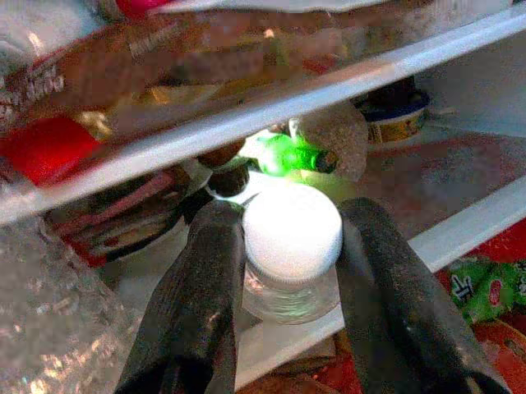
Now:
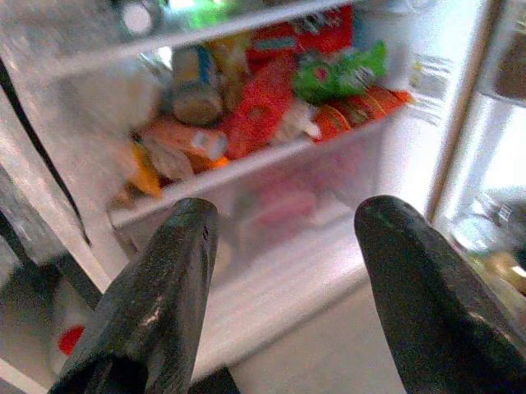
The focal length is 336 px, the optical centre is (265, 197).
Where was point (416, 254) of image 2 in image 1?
on the gripper
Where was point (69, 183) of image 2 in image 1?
out of view
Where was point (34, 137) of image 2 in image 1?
out of view
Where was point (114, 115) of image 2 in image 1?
out of view
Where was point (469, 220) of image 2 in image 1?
out of view
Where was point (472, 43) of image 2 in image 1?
out of view
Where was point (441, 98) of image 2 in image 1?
out of view
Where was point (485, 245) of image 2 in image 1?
out of view
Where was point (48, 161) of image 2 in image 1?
out of view
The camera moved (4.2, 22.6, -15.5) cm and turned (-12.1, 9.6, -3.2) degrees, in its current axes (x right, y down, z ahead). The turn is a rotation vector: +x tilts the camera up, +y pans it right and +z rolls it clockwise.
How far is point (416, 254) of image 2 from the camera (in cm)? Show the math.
In image 1: it moves with the camera, so can't triangulate
Depth ≈ 7.2 cm
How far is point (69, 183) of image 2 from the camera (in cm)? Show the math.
In image 1: out of view, so can't triangulate
Depth ≈ 29.7 cm
